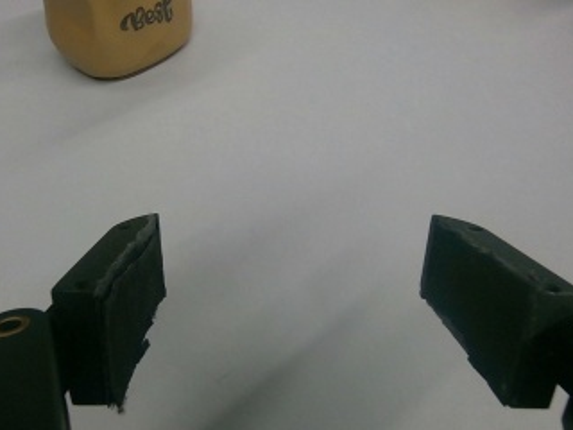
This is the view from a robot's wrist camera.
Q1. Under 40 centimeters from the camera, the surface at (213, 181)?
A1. yes

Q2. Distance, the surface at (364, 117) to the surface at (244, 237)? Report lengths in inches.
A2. 4.1

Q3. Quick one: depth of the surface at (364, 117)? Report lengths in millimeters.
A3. 225

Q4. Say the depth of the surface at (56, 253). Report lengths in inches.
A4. 6.4

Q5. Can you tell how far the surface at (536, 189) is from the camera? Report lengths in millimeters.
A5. 205

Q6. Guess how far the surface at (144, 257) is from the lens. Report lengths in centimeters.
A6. 8.6

